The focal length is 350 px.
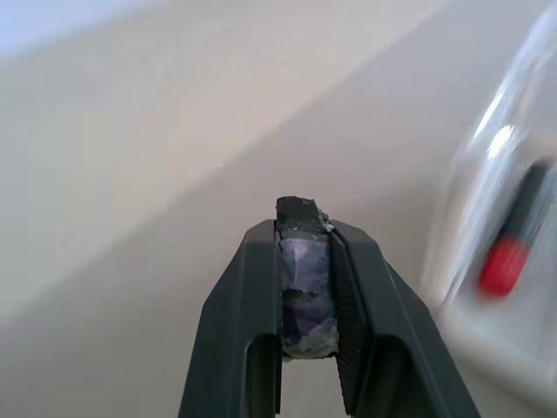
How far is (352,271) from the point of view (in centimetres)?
7.0

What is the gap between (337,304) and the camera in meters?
0.073

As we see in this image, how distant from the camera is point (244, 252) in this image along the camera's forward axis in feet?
0.248

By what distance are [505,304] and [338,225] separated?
144mm

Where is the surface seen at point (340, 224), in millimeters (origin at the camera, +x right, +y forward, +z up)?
(16, 90, -4)

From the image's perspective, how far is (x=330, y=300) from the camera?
0.075 m

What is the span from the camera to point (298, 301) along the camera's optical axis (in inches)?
2.92

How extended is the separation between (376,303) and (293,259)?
0.022 metres

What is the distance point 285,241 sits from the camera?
0.081 meters

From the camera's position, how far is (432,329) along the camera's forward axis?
6.2 centimetres

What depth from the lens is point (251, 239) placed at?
81 mm

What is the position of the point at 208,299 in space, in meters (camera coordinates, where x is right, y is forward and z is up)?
(-0.014, 0.067, -0.017)

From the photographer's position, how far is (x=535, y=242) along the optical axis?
0.196 metres

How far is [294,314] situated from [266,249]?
15 mm

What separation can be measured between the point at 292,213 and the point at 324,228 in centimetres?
1.0

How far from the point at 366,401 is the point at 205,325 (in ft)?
0.112

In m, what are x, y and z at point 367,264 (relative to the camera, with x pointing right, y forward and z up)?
(0.018, 0.071, -0.011)
